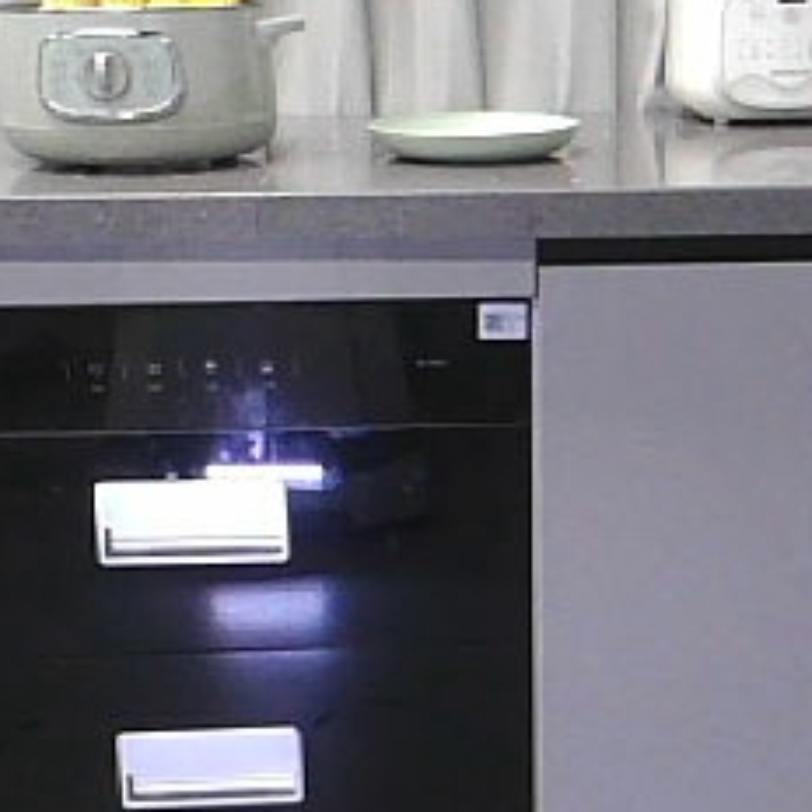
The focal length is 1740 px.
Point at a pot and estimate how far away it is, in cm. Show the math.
Pixel: (96, 89)
Opposite edges: (129, 8), (129, 166)
Apparent size = 166 - 8 = 158 px
True size ≈ 12.9 cm
Depth = focal length × true size / apparent size = 1740 × 12.9 / 158 = 142.1 cm
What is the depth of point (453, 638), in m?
1.56
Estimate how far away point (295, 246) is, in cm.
142.0
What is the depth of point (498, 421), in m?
1.49
